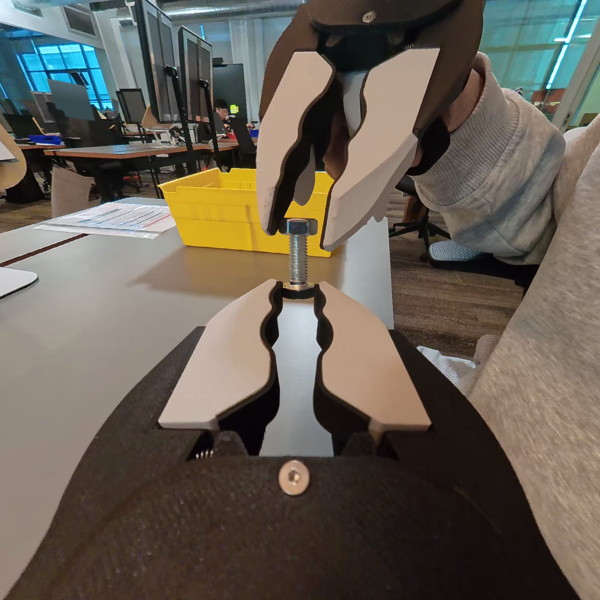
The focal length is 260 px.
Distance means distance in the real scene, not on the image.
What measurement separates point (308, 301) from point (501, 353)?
0.650ft

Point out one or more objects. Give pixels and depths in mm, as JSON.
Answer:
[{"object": "nut", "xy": [297, 285], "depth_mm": 130}, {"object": "grey table", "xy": [90, 309], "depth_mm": 309}, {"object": "yellow bin", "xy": [217, 213], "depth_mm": 414}, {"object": "silver hex bolt", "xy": [297, 256], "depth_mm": 125}, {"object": "paper sheet", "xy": [113, 216], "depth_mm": 623}]

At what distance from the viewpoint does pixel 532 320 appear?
0.211 metres

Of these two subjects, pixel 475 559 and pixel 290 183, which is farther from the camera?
pixel 290 183

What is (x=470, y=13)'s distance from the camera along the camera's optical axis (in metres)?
0.107

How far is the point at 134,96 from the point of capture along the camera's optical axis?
2941 millimetres

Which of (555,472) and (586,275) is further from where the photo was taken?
(586,275)

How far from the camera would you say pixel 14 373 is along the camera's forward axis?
22.9 cm

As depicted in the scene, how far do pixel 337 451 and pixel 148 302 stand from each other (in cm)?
28.0

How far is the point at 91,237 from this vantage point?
1.672 feet

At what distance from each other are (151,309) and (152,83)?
1002 millimetres

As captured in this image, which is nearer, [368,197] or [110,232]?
[368,197]

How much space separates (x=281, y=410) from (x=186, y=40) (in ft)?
5.065

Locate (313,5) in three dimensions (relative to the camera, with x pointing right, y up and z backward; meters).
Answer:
(0.007, 0.146, -0.130)

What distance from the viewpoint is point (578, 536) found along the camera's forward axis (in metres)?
0.133

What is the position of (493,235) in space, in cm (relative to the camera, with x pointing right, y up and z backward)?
(20.0, 6.7, -26.9)

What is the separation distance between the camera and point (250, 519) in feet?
0.146

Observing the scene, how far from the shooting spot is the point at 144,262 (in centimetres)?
42.0
